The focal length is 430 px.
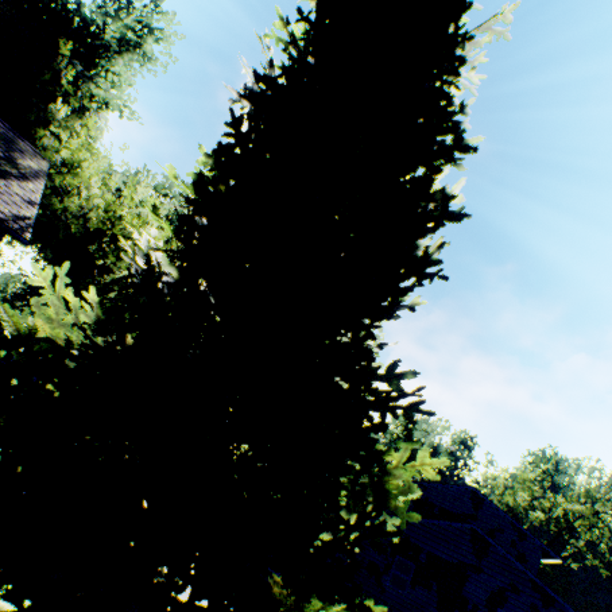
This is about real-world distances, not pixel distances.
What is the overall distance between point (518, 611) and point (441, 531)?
14.9ft

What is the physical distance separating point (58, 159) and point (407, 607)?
31.9 meters

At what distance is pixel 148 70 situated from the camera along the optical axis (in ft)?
94.4

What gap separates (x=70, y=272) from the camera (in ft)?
159

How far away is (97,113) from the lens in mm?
22599

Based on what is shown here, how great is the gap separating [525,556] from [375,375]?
32.2 meters

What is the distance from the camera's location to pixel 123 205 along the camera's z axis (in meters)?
21.0

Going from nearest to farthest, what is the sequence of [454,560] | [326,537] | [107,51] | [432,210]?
[326,537] < [432,210] < [454,560] < [107,51]

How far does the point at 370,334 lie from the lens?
599 cm

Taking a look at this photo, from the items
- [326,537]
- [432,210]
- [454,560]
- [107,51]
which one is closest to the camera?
[326,537]

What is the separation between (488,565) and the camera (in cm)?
2210

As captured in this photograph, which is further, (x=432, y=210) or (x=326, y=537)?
(x=432, y=210)

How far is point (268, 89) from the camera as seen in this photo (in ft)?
27.5

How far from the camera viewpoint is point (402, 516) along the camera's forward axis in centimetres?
559

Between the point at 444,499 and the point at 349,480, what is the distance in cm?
3066

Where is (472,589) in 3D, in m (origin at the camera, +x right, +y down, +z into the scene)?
(8.27, 14.33, 21.68)

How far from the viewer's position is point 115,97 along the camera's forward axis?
77.2ft

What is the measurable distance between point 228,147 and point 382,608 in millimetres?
7390

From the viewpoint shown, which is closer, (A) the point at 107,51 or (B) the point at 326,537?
(B) the point at 326,537

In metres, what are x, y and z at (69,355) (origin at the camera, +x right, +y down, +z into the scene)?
(-2.94, 0.62, 5.03)

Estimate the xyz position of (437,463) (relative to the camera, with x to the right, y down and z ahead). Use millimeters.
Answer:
(1752, 2154, 5931)

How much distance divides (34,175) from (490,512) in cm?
3484

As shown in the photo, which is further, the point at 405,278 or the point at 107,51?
the point at 107,51
